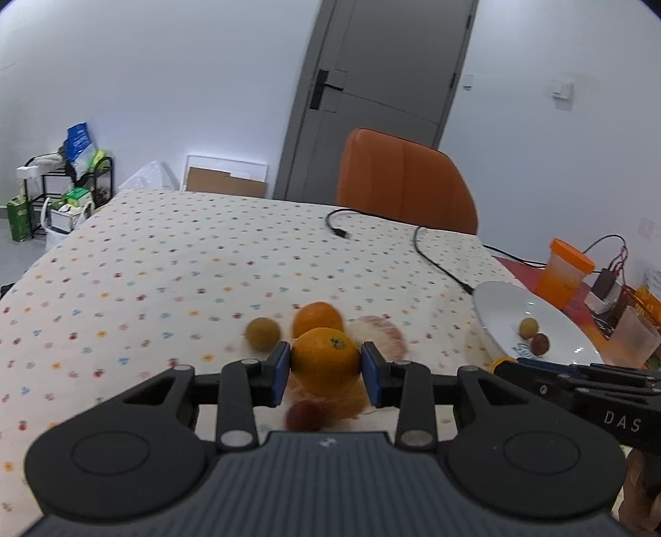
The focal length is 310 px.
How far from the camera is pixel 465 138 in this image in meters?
1.42

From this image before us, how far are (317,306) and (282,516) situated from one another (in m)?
0.19

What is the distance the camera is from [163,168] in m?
1.39

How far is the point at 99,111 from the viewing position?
3.949 ft

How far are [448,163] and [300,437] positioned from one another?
855 millimetres

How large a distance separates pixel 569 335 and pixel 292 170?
1.57 metres

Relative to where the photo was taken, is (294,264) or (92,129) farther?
(92,129)

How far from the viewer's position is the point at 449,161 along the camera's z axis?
771 millimetres

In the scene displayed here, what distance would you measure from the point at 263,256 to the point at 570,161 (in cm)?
111.4

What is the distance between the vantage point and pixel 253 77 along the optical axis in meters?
1.33

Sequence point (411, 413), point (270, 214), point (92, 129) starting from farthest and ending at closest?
point (92, 129) → point (270, 214) → point (411, 413)

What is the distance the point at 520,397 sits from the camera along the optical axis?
71 mm

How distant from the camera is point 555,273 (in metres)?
0.44

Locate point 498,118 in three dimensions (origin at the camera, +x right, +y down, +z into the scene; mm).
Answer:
(814, -745, 1157)

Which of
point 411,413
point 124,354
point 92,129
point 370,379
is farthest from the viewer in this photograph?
point 92,129

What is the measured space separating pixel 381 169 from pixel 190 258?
1.614 ft

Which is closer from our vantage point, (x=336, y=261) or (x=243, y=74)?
(x=336, y=261)

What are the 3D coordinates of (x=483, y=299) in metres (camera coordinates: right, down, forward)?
(0.178, 0.027, 0.320)

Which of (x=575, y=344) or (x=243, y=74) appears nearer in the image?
(x=575, y=344)

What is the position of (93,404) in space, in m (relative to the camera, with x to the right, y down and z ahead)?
(-0.147, 0.081, 0.138)

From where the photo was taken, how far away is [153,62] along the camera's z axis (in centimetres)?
115.1

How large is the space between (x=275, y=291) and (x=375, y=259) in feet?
0.55

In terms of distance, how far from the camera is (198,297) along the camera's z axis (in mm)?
255
